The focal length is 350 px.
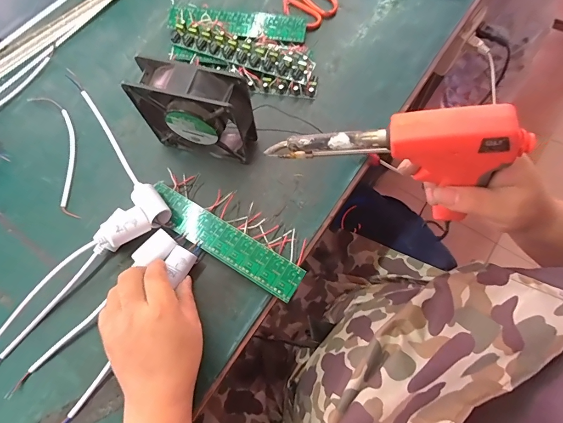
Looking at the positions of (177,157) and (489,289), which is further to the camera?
(177,157)

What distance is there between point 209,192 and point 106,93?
0.720 feet

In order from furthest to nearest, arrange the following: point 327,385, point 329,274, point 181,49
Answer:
point 329,274 → point 181,49 → point 327,385

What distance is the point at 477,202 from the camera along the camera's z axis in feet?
0.94

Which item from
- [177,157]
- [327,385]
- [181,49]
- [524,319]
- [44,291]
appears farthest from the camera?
[181,49]

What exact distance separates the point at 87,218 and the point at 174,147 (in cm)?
13.5

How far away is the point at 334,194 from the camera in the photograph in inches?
16.64

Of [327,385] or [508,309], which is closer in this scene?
[508,309]

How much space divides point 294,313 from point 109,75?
1.498 ft

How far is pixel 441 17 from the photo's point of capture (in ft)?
1.72

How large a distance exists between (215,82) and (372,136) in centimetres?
17.5

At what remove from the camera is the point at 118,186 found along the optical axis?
0.44 m

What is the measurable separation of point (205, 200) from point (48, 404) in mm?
258

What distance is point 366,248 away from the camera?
1.857ft

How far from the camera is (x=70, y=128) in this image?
1.538 feet

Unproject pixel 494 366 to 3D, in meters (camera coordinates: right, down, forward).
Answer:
(0.138, 0.101, 0.228)

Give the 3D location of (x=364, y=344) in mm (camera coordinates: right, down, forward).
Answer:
(81, 129, 342)

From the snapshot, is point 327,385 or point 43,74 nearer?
point 327,385

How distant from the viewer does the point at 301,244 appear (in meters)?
0.40

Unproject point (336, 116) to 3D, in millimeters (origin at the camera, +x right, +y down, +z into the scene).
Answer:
(73, -126, 467)

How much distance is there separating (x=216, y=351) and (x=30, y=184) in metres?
0.31

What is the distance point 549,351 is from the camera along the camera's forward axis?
21.3 cm

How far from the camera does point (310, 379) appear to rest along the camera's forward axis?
1.237 ft
